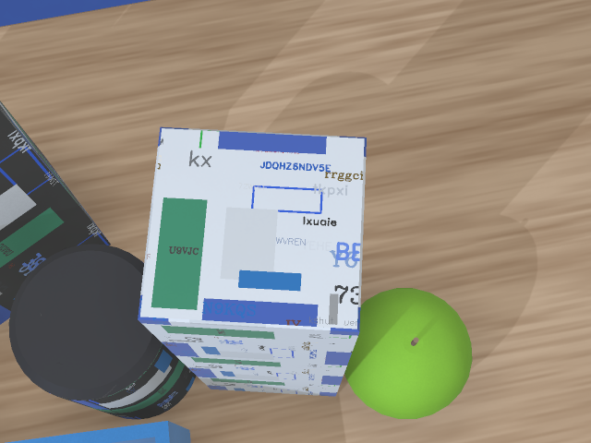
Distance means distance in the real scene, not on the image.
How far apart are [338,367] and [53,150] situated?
25.0cm

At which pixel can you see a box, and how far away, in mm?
(257, 257), 261 mm

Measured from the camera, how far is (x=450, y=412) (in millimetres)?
450

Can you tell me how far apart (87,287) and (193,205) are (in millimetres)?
103

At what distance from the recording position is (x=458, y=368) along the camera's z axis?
40.6cm

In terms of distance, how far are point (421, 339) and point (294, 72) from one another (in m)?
0.195

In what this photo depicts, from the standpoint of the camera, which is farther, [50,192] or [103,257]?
[50,192]

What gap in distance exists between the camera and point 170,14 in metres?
0.525

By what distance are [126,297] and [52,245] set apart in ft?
0.329

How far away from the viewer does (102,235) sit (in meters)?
0.461

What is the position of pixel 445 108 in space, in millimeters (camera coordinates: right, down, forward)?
(91, -68, 503)

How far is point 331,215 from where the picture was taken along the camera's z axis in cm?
26.5

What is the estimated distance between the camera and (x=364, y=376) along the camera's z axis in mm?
407

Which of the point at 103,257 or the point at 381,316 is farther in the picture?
the point at 381,316

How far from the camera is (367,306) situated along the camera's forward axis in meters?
0.421

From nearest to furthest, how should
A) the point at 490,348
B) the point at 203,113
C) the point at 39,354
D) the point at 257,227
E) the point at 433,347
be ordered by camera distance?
the point at 257,227 < the point at 39,354 < the point at 433,347 < the point at 490,348 < the point at 203,113

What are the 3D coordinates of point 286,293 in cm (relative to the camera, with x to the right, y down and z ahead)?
(-0.3, 2.2, 25.7)

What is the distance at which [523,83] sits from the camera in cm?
50.8
